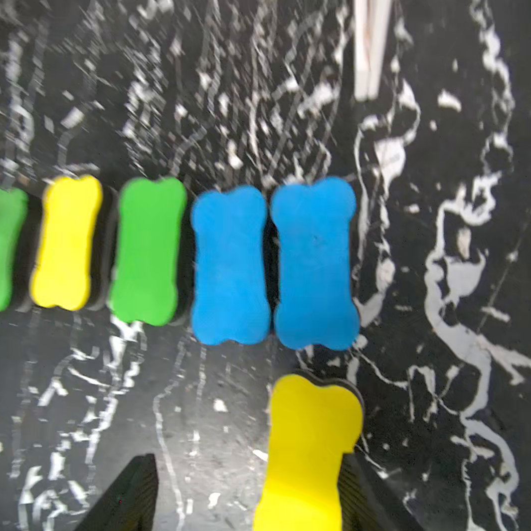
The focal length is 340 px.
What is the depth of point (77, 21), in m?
0.24
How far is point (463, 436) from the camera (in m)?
0.14
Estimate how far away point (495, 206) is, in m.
0.15
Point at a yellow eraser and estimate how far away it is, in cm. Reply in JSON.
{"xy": [74, 197], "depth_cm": 19.4}
